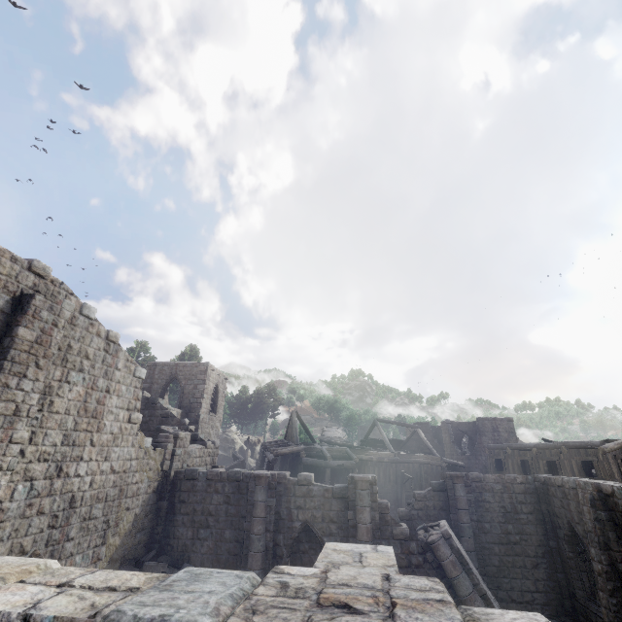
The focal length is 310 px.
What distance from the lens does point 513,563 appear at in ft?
52.8

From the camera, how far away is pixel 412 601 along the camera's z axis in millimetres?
1924

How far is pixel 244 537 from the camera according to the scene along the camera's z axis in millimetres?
13805

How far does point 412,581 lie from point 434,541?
13478 millimetres

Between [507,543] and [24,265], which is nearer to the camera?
[24,265]

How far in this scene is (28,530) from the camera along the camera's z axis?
904 cm

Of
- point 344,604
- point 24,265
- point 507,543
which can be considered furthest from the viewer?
point 507,543

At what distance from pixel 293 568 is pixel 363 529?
13.0 m

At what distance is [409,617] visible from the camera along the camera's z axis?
172 centimetres

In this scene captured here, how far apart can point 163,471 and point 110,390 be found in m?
5.75

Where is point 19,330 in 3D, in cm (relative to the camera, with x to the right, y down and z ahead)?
(-809, 55, 864)

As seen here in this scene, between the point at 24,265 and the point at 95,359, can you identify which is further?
the point at 95,359

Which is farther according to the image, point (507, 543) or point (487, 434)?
point (487, 434)

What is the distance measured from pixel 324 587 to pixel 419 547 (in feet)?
46.7

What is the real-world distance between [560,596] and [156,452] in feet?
68.8

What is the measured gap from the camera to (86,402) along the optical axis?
438 inches

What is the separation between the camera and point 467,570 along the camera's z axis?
12242 millimetres

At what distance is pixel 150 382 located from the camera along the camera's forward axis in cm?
2898

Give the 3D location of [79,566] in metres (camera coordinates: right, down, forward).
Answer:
(-7.90, 8.69, 10.59)

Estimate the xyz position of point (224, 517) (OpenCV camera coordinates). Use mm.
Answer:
(-4042, 9598, 14453)

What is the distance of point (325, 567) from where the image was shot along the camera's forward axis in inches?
104

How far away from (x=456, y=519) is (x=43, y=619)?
66.8ft

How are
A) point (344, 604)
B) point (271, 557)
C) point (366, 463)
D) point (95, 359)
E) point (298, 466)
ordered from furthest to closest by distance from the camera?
1. point (366, 463)
2. point (298, 466)
3. point (271, 557)
4. point (95, 359)
5. point (344, 604)
